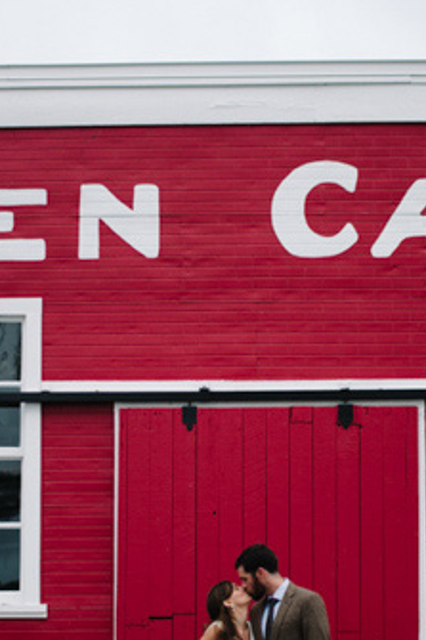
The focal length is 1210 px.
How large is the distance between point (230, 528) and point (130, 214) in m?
2.24

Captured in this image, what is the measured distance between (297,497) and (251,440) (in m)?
0.48

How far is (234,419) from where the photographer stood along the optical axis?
315 inches

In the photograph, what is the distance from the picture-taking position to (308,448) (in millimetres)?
7943

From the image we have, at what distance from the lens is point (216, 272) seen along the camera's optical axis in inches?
325

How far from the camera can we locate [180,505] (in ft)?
25.8

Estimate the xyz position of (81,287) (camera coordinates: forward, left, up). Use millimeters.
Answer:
(8240, 896, 219)

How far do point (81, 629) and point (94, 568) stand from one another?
1.34 feet

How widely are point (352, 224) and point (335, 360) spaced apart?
3.10ft

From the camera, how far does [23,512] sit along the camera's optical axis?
26.2ft

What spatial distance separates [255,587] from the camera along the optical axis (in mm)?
7063

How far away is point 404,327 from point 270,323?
2.96ft

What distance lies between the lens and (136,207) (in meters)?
8.34

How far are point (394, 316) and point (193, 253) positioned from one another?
4.68 feet

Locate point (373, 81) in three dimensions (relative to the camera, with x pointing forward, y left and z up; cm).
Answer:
(836, -110, 163)

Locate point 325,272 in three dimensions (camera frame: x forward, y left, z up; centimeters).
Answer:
(823, -77, 32)

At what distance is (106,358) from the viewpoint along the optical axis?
8151mm

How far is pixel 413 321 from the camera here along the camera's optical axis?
816cm
